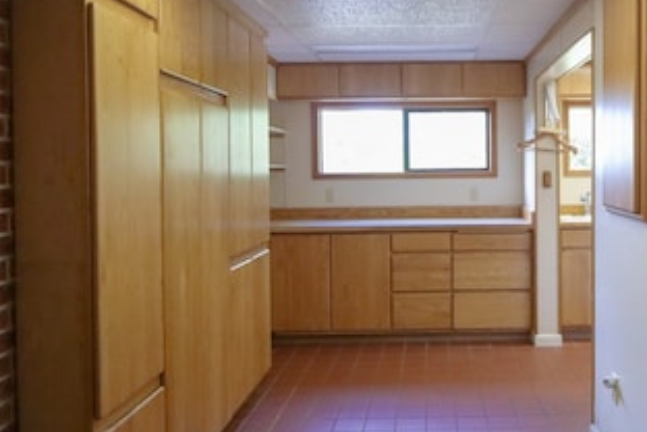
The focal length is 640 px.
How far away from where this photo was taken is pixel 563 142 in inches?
173

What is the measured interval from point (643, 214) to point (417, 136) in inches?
138

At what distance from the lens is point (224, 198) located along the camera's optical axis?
318cm

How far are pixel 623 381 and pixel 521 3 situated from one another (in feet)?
5.98

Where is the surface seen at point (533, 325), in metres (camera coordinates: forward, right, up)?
(4.72, 1.60, -0.83)

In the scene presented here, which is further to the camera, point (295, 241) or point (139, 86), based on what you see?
point (295, 241)

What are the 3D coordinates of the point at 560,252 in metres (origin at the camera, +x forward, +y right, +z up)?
(4.67, 1.81, -0.28)

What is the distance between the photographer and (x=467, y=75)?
497cm

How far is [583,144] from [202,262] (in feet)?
12.7

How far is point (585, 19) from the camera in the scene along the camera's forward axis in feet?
9.31

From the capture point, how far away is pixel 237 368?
342cm

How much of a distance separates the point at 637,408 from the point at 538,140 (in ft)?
8.53

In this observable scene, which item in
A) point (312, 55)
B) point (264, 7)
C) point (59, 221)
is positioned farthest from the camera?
point (312, 55)

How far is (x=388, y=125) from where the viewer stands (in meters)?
5.45

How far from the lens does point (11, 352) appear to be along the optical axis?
6.74 feet

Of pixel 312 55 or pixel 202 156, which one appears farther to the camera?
pixel 312 55

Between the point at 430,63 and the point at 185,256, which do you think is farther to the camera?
the point at 430,63

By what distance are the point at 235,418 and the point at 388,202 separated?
96.8 inches

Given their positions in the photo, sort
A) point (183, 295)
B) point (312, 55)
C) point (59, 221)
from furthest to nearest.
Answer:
point (312, 55)
point (183, 295)
point (59, 221)

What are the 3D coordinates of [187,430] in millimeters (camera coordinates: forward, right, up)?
(2778, -510, -845)

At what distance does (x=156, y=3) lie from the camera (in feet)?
7.91

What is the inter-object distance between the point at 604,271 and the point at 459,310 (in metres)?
2.28

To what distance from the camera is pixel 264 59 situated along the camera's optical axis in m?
3.86
